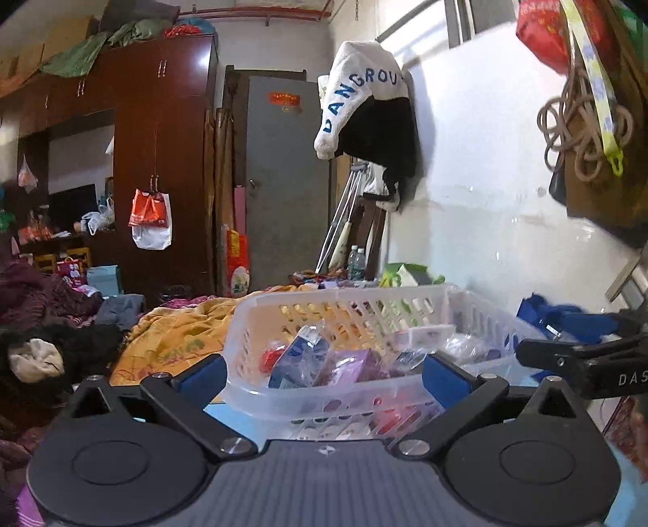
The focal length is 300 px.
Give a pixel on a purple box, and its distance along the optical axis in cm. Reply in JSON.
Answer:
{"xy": [348, 367], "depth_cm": 25.1}

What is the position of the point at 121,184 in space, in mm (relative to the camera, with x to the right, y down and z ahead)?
(-1556, -791, 1822)

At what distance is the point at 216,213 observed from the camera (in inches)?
92.16

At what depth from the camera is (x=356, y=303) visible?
35.5cm

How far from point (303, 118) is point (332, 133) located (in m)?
1.543

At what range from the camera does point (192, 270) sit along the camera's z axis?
2.186m

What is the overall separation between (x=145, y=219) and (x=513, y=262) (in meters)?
2.229

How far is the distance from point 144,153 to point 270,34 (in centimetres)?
166.9

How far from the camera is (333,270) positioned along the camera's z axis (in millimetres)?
1865

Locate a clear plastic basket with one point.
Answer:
(251,324)

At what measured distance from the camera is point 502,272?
83.2 centimetres

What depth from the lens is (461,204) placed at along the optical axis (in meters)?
1.001

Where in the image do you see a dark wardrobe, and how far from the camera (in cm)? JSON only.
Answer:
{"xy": [162, 162], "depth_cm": 187.6}

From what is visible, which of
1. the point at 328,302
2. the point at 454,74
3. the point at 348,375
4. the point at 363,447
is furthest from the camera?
the point at 454,74

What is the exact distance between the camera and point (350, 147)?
3.774ft

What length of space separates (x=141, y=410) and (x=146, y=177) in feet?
7.776

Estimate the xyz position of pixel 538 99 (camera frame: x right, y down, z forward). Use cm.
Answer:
(59.8, -53.0, 56.1)

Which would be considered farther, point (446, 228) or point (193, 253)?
point (193, 253)

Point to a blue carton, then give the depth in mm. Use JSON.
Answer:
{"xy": [298, 357], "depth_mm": 239}

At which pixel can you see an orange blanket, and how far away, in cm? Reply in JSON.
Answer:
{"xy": [178, 337], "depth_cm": 97.3}

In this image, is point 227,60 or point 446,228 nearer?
point 446,228

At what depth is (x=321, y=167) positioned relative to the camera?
8.275ft
